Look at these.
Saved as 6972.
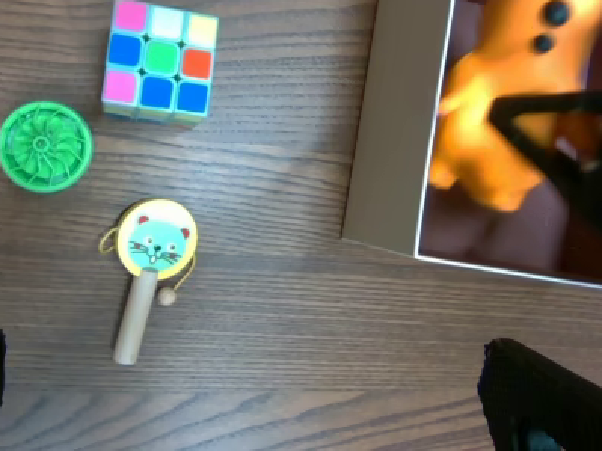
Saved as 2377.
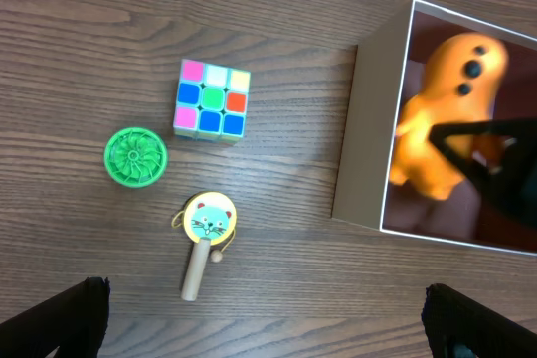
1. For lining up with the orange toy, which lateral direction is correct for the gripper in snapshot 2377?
right
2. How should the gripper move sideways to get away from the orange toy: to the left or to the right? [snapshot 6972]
left
